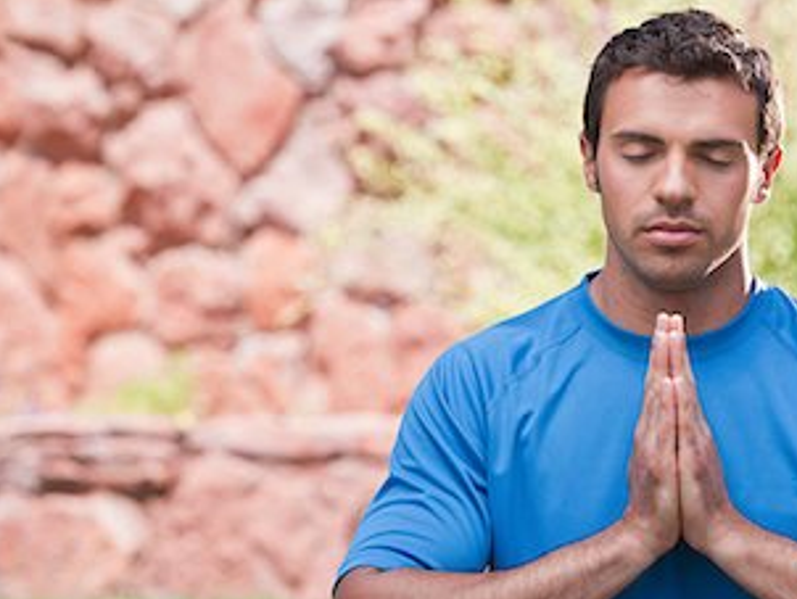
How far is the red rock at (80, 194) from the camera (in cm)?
1416.9
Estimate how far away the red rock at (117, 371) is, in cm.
1404.1
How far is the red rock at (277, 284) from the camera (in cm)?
1388.9
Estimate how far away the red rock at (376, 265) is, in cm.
1358.6
